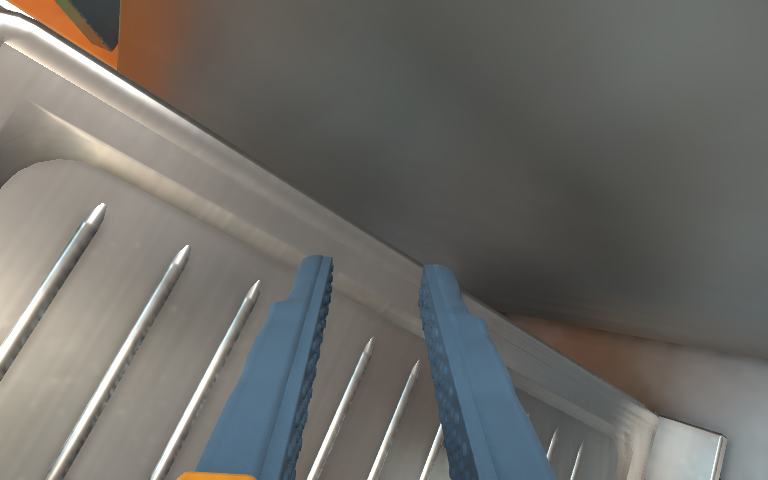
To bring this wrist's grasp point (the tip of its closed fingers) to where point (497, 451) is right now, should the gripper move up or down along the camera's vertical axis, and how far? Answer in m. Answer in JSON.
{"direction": "down", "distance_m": 0.024}

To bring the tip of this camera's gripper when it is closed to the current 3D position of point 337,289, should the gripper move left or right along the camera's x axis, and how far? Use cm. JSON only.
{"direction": "left", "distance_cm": 2.8}

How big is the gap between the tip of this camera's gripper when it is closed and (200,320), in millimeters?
132

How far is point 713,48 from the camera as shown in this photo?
0.175m

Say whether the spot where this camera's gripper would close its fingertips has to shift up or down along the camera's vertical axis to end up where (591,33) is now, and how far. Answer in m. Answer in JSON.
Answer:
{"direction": "up", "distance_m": 0.104}

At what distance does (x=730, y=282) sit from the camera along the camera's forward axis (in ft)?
1.108

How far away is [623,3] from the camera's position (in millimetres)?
173

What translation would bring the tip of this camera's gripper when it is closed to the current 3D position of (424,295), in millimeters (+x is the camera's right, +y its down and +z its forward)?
(17, 4, -13)

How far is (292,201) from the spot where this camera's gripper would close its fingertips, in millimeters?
120

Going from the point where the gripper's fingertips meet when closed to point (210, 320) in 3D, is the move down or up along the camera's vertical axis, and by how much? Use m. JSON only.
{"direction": "down", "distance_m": 0.030}

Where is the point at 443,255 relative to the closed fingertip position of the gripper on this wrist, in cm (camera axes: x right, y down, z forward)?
(8.2, 0.5, 42.5)

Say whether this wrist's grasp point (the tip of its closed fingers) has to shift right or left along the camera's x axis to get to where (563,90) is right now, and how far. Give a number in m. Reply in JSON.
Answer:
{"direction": "right", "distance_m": 0.095}

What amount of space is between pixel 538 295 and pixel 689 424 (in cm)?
20.4

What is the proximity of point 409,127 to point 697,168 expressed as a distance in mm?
179

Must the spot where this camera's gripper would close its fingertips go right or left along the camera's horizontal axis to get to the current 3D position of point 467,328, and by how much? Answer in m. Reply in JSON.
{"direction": "right", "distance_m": 0.026}

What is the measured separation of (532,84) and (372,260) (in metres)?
0.145

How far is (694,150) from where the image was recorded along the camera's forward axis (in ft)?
0.751

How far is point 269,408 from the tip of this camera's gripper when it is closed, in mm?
85

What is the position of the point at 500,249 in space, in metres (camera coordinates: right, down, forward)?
(0.126, 0.010, 0.481)

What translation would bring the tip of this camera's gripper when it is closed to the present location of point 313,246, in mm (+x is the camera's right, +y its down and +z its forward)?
(-41, -11, 110)
